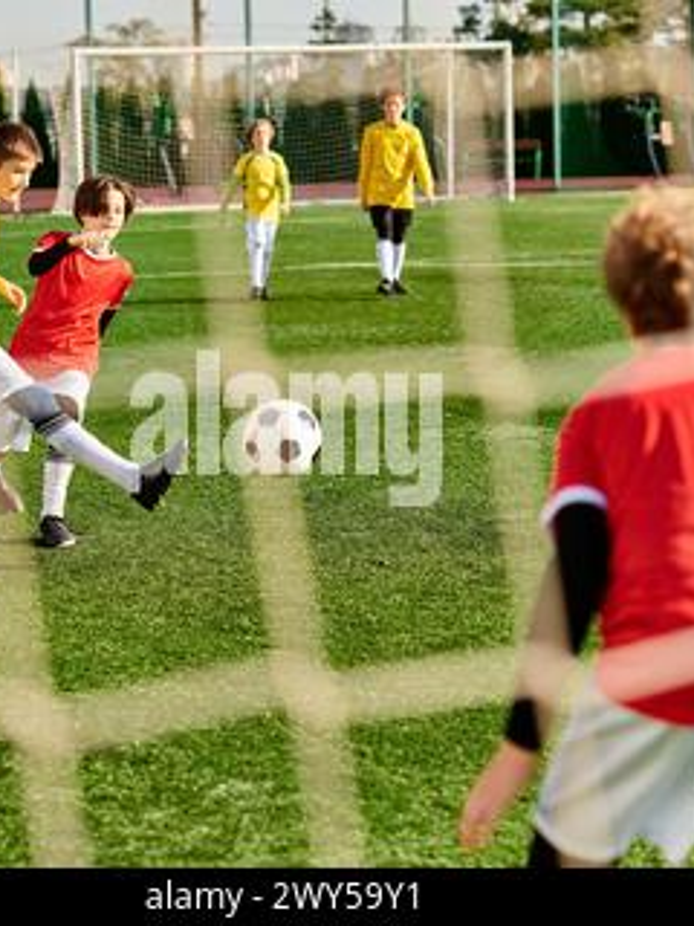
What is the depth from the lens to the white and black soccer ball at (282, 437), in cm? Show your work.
Opposite edges: (242, 437), (322, 437)
True size parallel to the image plane ≈ 30.2 cm
Size in the image = 322 - 242 = 80 px
Focal length ≈ 2310 px
Distance = focal length * true size / size in the image = 2310 * 30.2 / 80 = 872.0 cm
